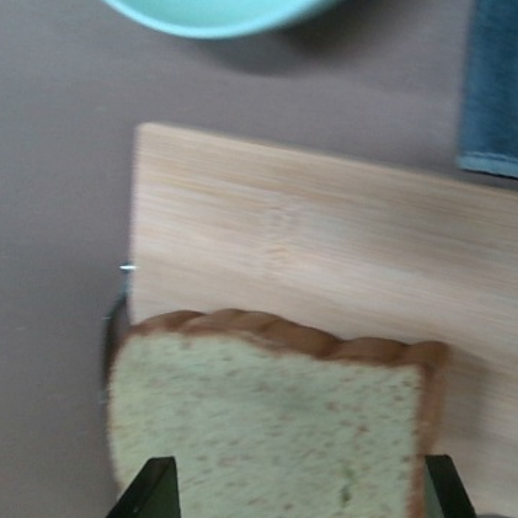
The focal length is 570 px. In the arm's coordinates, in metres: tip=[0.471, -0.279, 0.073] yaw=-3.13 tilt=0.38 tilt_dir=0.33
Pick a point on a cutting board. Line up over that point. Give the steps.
Cutting board: pixel (345, 246)
Going straight down, the gripper lands at: (353, 403)
Error right in the picture ≈ -0.008 m
Error up in the picture ≈ 0.056 m
Picture right, in the arm's axes = (cos(yaw), sin(yaw)) = (cos(-3.13), sin(-3.13)) = (-1.000, -0.012)
Picture up, in the arm's axes = (-sin(yaw), cos(yaw)) = (0.012, -1.000)
Move = error right × picture right + error up × picture up = -0.008 × (-1.000, -0.012) + 0.056 × (0.012, -1.000) = (0.009, -0.056) m
New position = tip + move = (0.471, -0.279) + (0.009, -0.056) = (0.480, -0.335) m
Length of the move = √(0.009² + (-0.056)²) = 0.057 m
Already lined up (within 0.02 m)? 0.057 ≥ 0.02, so no
